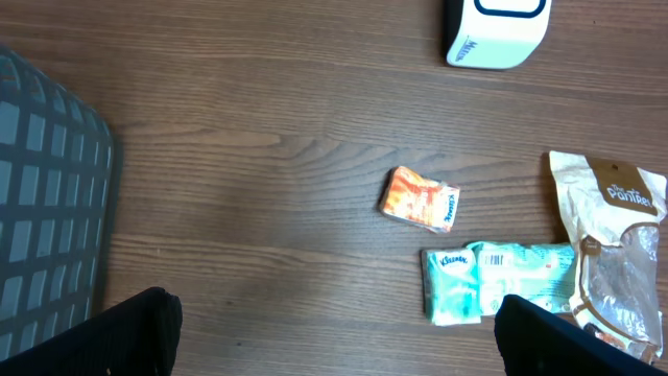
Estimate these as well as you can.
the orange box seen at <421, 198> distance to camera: 350 mm
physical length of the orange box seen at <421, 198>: 75 mm
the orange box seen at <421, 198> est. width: 50 mm
